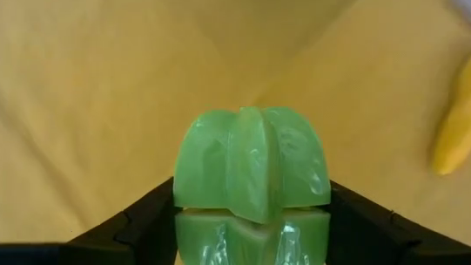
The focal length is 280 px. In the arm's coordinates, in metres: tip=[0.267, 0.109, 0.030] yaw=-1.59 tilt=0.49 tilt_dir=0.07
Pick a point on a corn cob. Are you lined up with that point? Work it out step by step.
Corn cob: pixel (461, 116)
Where the gripper would land: (240, 189)
Error right in the image ≈ 0.104 m
Error up in the image ≈ 0.033 m
Image right, in the arm's axes = (cos(yaw), sin(yaw)) = (cos(-1.59), sin(-1.59)) = (-0.019, -1.000)
Image up, in the arm's axes = (-sin(yaw), cos(yaw)) = (1.000, -0.019)
Move = error right × image right + error up × image up = 0.104 × (-0.019, -1.000) + 0.033 × (1.000, -0.019) = (0.031, -0.105) m
Goal = tip + move = (0.267, 0.109) + (0.031, -0.105) = (0.298, 0.004) m
Length of the move = √(0.031² + (-0.105)²) = 0.109 m
Lined up (within 0.02 m)? 0.109 ≥ 0.02, so no
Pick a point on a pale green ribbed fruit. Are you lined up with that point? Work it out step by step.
Pale green ribbed fruit: pixel (251, 186)
Where the gripper would land: (240, 189)
Error right in the image ≈ 0.002 m
Error up in the image ≈ 0.002 m
Image right, in the arm's axes = (cos(yaw), sin(yaw)) = (cos(-1.59), sin(-1.59)) = (-0.019, -1.000)
Image up, in the arm's axes = (-sin(yaw), cos(yaw)) = (1.000, -0.019)
Move = error right × image right + error up × image up = 0.002 × (-0.019, -1.000) + 0.002 × (1.000, -0.019) = (0.002, -0.002) m
Goal = tip + move = (0.267, 0.109) + (0.002, -0.002) = (0.269, 0.107) m
Length of the move = √(0.002² + (-0.002)²) = 0.003 m
Lined up (within 0.02 m)? 0.003 < 0.02, so yes
